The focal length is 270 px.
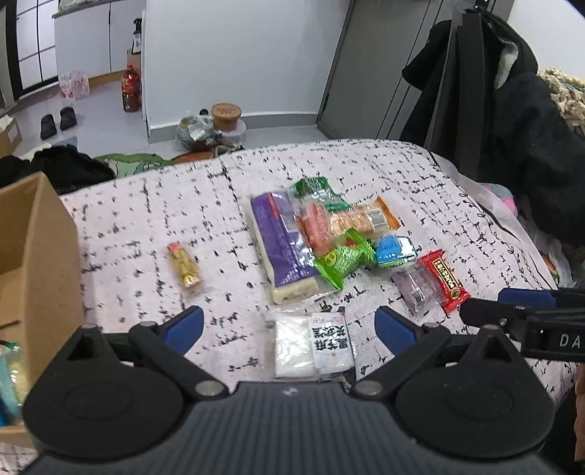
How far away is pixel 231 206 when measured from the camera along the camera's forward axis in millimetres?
300

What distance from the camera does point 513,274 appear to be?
0.943 ft

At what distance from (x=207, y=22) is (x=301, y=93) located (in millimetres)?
635

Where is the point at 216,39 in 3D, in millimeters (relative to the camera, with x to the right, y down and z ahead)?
(-318, -885, 903)

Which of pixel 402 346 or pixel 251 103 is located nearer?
pixel 402 346

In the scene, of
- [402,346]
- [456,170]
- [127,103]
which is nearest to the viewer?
[402,346]

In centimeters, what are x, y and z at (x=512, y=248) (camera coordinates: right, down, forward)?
(33.4, 0.7, 30.8)

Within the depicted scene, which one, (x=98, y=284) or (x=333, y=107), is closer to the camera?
(x=98, y=284)

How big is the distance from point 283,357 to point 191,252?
13.8cm

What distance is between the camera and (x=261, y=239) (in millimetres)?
257

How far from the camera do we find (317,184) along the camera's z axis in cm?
29.6

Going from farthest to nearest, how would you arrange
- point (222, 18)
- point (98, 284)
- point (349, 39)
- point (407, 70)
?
1. point (349, 39)
2. point (222, 18)
3. point (407, 70)
4. point (98, 284)

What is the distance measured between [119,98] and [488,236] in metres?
2.031

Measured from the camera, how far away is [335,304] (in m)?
0.246

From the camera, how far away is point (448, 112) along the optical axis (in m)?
0.433

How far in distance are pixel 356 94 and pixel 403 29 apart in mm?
428

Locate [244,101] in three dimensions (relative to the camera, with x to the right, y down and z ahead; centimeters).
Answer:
(-22.5, -71.0, 120.9)

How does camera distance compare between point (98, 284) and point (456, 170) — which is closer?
point (98, 284)

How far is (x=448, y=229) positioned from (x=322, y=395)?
0.357 metres

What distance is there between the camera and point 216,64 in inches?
39.45

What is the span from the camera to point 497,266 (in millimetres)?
298

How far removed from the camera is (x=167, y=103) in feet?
3.448

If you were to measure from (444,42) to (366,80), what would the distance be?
2.213 feet
